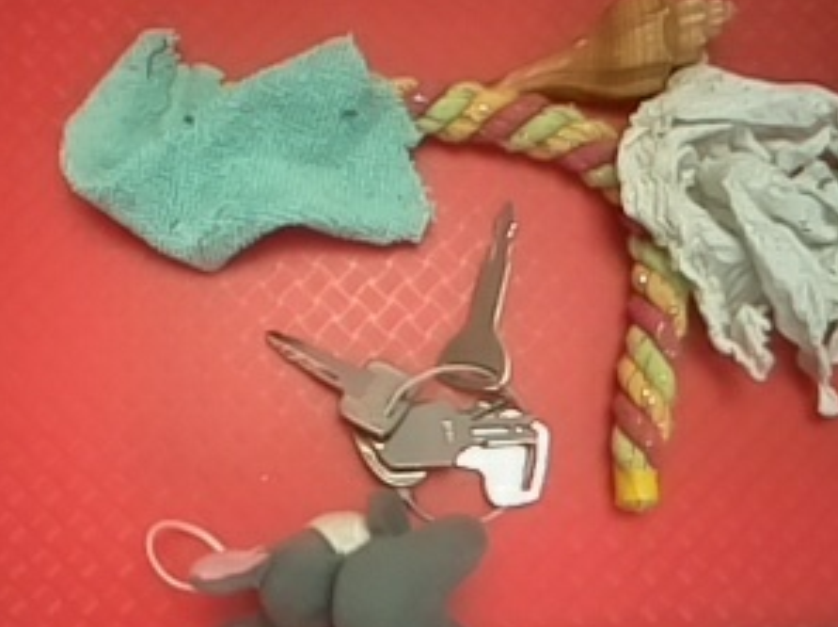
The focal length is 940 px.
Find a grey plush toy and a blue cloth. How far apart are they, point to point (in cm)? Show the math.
Grey plush toy: at (376, 580), depth ≈ 25.1 cm
Blue cloth: at (207, 165), depth ≈ 28.5 cm
Difference in the image plane ≈ 13.3 cm
Depth difference = 28.5 - 25.1 = 3.4 cm
Distance = √(difference in the image plane² + depth difference²) = √(13.3² + 3.4²) = 13.7 cm
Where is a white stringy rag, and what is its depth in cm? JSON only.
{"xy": [715, 173], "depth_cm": 27.2}
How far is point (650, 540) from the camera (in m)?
0.286
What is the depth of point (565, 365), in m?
0.291
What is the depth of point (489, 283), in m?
0.292
